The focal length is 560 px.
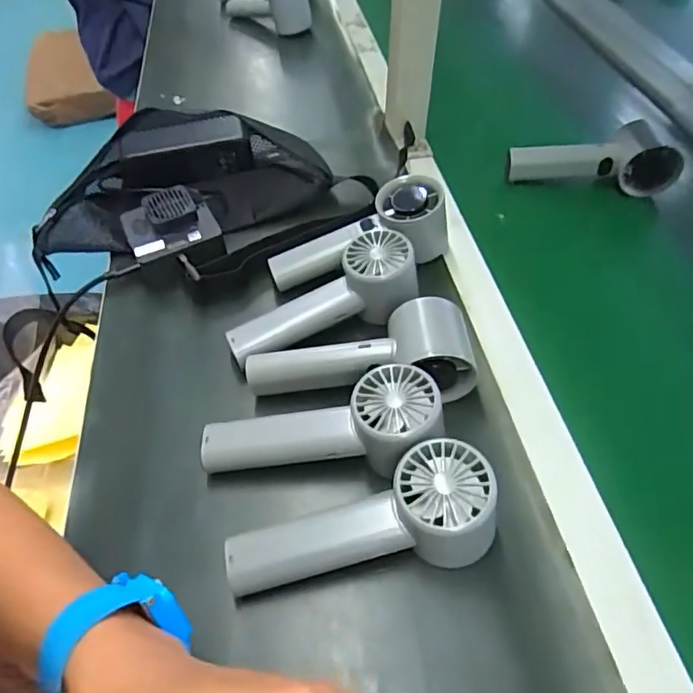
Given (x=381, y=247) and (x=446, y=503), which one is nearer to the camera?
(x=446, y=503)

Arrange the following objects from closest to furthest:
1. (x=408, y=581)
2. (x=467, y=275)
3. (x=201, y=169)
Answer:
(x=408, y=581), (x=467, y=275), (x=201, y=169)

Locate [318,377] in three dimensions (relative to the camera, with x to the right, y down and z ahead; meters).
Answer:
(-0.020, 0.022, 0.399)

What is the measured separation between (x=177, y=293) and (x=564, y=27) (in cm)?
86.0

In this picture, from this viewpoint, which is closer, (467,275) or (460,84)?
(467,275)

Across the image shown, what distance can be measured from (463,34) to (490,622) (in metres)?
1.048

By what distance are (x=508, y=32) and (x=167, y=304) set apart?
0.884 metres

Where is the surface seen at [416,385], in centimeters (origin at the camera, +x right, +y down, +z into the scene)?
(4.3, 2.4, 35.1)

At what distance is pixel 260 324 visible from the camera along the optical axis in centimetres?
43.2

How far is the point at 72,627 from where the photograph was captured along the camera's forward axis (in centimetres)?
22.0

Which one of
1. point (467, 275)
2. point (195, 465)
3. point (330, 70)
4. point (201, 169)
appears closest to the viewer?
point (195, 465)

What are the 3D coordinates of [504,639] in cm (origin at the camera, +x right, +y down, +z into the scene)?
(8.7, 16.1, 32.2)

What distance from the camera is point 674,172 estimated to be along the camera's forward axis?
54.4 cm

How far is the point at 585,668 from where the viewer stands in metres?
0.307

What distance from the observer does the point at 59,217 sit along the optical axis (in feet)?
1.775

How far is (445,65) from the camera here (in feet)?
3.709

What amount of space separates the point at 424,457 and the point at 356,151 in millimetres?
414

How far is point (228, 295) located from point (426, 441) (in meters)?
0.247

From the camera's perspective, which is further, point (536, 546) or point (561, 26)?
point (561, 26)

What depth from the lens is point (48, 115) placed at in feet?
6.963

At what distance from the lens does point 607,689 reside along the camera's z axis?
299 millimetres

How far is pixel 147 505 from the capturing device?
0.389m

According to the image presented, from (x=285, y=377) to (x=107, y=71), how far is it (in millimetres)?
1147
